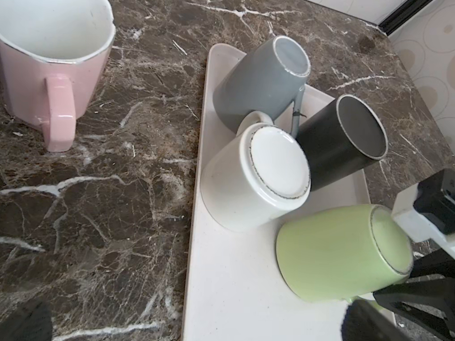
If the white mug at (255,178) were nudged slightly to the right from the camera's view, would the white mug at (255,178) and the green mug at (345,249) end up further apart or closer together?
Closer together.

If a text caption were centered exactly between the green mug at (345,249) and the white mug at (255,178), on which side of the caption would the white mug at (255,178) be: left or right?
Left.

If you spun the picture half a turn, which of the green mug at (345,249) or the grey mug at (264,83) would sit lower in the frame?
The grey mug.

